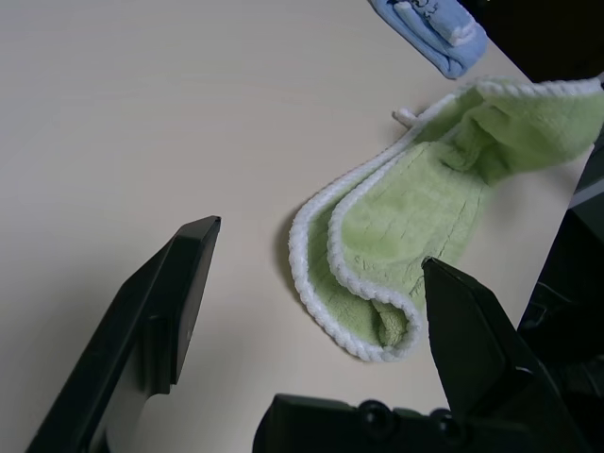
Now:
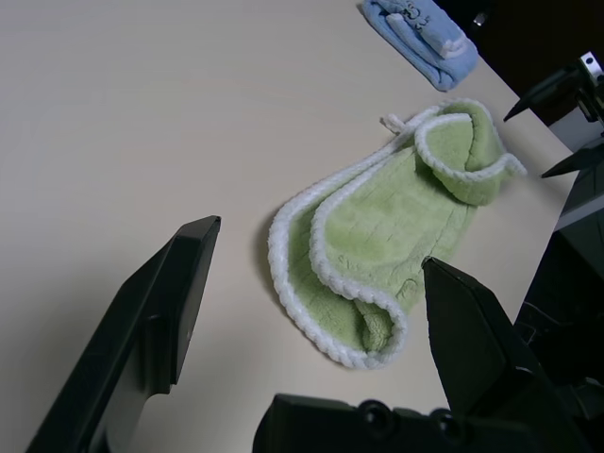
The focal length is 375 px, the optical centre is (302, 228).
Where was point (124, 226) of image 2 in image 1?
[153, 236]
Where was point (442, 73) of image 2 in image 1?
[451, 60]
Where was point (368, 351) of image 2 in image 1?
[384, 346]
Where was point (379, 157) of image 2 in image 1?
[391, 153]
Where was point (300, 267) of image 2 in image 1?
[318, 267]
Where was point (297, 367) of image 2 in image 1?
[319, 362]
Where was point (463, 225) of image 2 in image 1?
[475, 218]
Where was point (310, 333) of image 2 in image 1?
[330, 329]
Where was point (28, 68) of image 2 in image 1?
[55, 84]
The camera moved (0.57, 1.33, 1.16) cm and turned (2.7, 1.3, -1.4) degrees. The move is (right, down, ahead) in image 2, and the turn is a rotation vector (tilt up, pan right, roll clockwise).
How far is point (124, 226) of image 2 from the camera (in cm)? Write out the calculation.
In image 1: (153, 236)
Lens distortion: small
Without the rotation = (153, 236) rotated by (-2.7, -1.3, 1.4) degrees = (142, 250)
Shift in y = 250 - 226 = 24 px
Pixels from centre = 250 - 228 = 22 px
Depth = (focal length × move down - pixels from centre × move ahead) / shift = (375 × 1.33 - 22 × 1.16) / 24 = (498.75 - 25.52) / 24 = 473.23 / 24 = 19.7 cm
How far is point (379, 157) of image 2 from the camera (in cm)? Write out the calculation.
In image 1: (391, 153)
Lens distortion: small
Without the rotation = (391, 153) rotated by (-2.7, -1.3, 1.4) degrees = (383, 174)
Shift in y = 174 - 157 = 17 px
Pixels from centre = 174 - 228 = -54 px
Depth = (focal length × move down - pixels from centre × move ahead) / shift = (375 × 1.33 - (-54) × 1.16) / 17 = (498.75 - (-62.64)) / 17 = 561.39 / 17 = 33.0 cm
